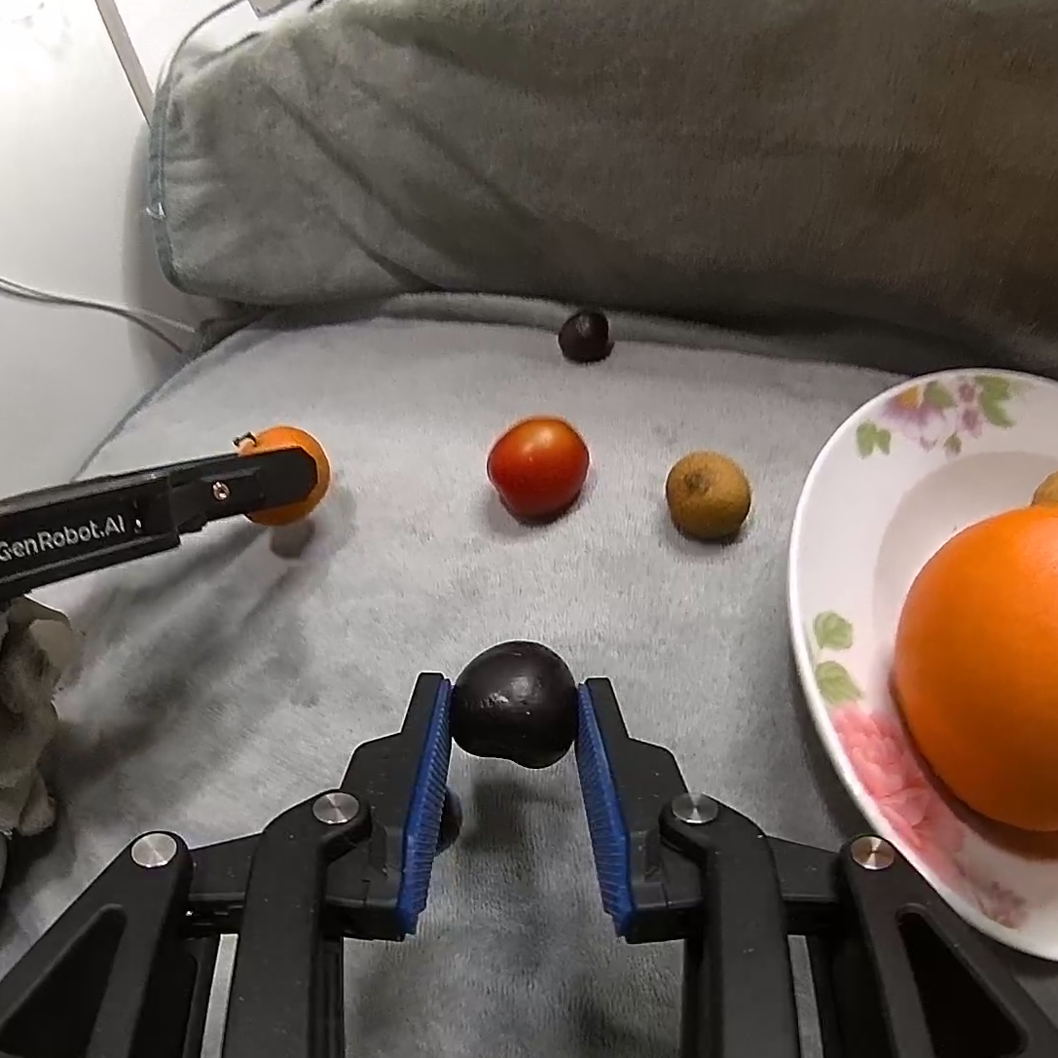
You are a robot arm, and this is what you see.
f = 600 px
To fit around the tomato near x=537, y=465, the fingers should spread 3 cm.
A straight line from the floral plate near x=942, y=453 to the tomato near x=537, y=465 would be 13 cm long.
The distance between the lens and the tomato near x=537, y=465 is 19 cm.
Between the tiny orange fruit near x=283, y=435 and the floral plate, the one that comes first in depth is the floral plate.
